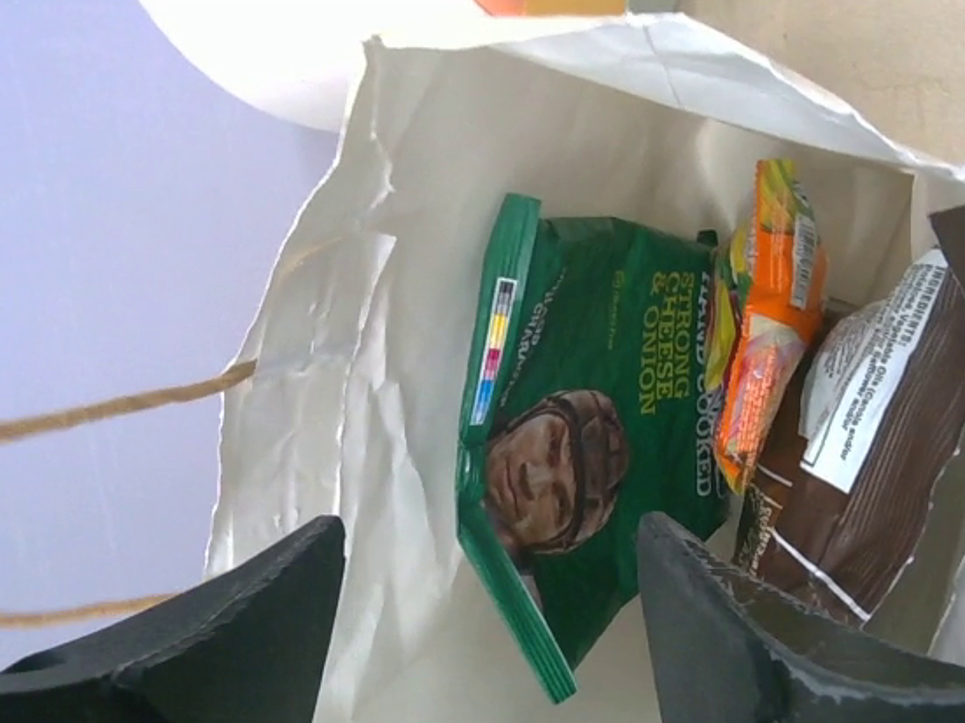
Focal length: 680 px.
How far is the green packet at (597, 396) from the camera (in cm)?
30.2
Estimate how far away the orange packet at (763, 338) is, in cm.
29.0
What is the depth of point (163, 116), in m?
0.44
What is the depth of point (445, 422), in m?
0.27
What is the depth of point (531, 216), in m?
0.24
